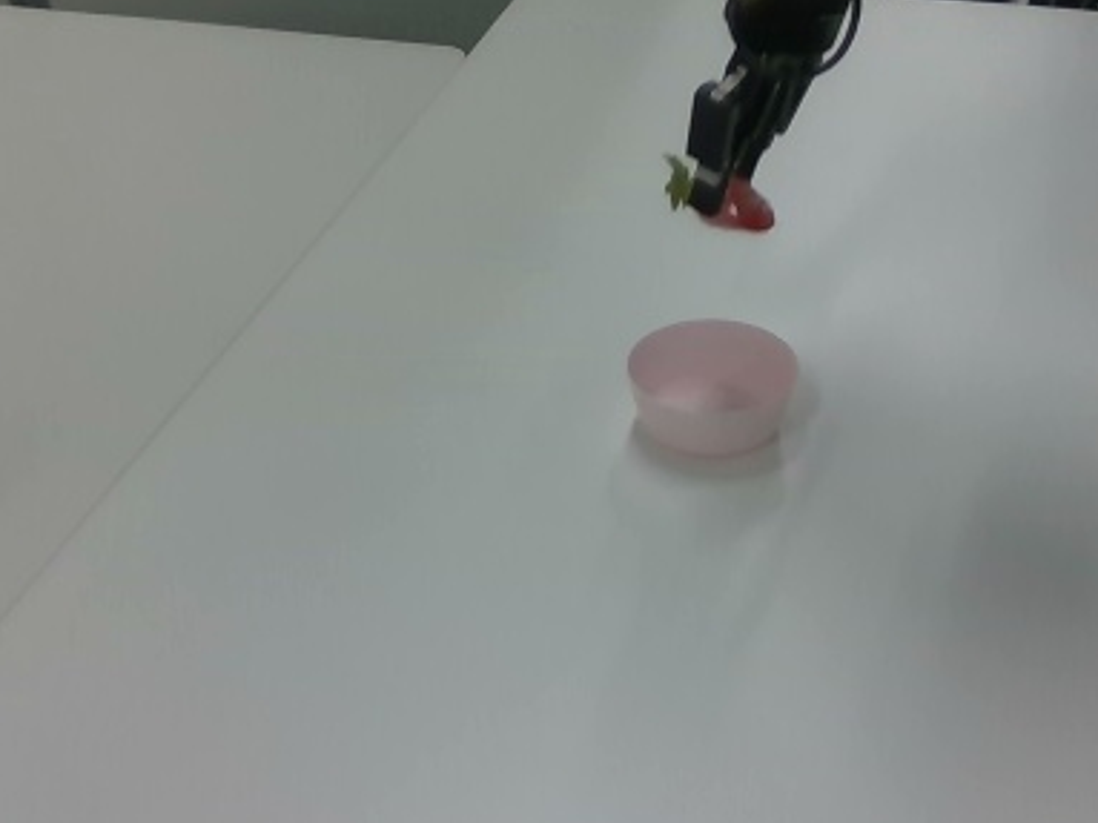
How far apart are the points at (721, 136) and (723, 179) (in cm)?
5.5
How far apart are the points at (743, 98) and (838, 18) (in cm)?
7.6
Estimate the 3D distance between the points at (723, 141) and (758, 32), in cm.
7.1
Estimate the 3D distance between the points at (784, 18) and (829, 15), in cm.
2.9
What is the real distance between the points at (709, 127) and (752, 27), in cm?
6.7
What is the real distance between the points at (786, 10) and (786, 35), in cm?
1.7
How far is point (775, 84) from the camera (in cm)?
112.2
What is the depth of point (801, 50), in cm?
109.6
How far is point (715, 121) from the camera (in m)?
1.109
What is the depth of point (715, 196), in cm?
117.4
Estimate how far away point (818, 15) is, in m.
1.082
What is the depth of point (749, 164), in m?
1.199
